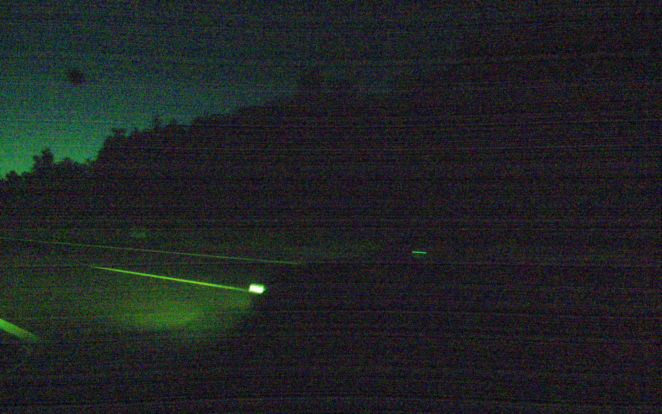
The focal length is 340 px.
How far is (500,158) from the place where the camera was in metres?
18.5

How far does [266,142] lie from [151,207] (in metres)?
13.0

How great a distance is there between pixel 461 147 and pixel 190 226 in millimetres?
23171

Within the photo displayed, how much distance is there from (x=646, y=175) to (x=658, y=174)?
0.38 metres

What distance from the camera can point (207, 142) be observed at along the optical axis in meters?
36.9

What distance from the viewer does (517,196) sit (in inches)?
595

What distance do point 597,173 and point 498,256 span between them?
16.0 meters

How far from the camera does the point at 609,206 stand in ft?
43.9

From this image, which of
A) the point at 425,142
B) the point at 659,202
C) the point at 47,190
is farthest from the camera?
the point at 47,190

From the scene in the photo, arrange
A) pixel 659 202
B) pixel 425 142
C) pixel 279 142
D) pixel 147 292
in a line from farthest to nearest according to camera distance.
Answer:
pixel 279 142 > pixel 425 142 > pixel 659 202 > pixel 147 292

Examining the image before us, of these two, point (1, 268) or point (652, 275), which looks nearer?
point (652, 275)

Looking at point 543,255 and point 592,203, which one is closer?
point 543,255

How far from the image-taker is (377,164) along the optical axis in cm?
1837

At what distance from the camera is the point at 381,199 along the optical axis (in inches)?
728

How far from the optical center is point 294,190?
74.8 ft

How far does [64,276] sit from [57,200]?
4694 cm

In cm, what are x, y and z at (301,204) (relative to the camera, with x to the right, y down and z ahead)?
(-193, -54, 2168)

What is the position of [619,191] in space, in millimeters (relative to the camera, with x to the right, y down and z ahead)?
(11471, -821, 13489)

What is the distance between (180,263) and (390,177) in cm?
1096

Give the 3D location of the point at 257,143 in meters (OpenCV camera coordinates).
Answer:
(-8.20, -7.51, 37.66)

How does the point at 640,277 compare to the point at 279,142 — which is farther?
the point at 279,142

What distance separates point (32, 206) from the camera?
47.7 m

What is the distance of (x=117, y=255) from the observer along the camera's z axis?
13934 mm
